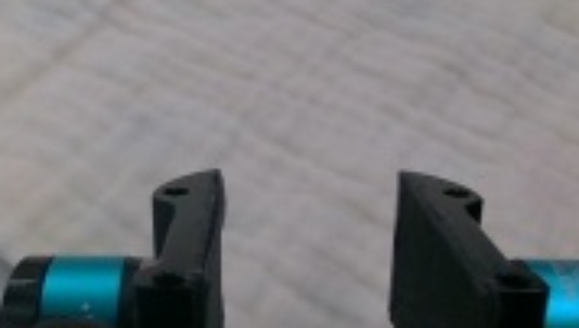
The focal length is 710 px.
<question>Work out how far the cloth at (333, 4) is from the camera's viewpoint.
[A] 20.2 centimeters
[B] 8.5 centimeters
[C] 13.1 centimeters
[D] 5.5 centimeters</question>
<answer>A</answer>
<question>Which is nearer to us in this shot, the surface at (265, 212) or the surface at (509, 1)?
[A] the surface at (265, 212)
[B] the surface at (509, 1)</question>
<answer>A</answer>
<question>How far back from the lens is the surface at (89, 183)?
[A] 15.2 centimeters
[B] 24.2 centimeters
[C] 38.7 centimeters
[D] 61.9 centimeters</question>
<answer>A</answer>
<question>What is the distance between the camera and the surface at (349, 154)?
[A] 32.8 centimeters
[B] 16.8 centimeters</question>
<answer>B</answer>
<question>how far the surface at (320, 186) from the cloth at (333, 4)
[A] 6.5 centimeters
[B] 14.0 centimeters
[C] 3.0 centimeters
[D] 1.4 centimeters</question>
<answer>A</answer>
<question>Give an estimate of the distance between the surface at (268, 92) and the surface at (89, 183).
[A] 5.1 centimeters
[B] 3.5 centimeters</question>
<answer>A</answer>
